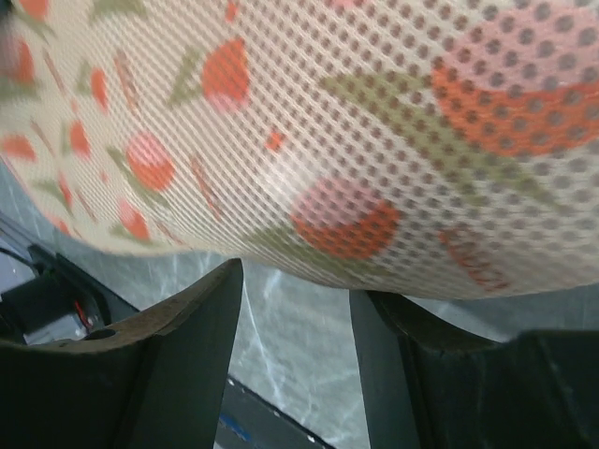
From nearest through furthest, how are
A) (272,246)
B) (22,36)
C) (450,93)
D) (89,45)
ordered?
(450,93) < (272,246) < (89,45) < (22,36)

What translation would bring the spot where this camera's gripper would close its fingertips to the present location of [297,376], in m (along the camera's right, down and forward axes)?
(-0.001, 0.079, 0.083)

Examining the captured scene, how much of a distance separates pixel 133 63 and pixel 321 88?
0.077 meters

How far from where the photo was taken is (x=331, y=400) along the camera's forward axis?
219 millimetres

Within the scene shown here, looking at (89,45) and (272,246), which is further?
(89,45)

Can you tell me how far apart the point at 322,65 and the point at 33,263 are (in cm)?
58.9

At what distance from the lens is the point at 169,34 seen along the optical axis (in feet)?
0.360

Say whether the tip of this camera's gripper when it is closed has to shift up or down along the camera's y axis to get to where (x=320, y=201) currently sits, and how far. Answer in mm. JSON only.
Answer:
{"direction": "up", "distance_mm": 24}

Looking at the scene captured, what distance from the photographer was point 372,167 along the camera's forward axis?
0.083 metres

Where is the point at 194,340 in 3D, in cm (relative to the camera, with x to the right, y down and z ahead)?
(-2.7, 2.9, 8.9)

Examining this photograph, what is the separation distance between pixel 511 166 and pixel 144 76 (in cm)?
11.3

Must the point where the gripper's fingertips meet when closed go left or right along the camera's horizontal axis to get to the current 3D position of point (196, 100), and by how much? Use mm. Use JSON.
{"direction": "left", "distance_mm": 28}

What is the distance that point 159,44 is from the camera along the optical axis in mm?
114

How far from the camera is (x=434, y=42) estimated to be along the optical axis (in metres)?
0.068

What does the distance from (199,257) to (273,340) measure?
74 millimetres

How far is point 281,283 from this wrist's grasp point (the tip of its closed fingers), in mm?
56

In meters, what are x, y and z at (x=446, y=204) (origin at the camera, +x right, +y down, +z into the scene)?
(0.029, -0.004, 0.077)

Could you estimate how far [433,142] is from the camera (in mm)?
74

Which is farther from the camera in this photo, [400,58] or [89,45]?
[89,45]

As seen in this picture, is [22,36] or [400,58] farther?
[22,36]

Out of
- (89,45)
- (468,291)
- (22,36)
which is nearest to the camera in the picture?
(468,291)

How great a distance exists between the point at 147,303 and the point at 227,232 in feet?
0.871

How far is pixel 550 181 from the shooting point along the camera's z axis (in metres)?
0.067

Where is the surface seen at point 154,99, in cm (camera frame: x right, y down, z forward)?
(-5.0, -4.1, 12.1)

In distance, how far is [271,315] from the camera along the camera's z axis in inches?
8.71

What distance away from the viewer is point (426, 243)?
3.30 inches

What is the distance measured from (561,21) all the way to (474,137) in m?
0.022
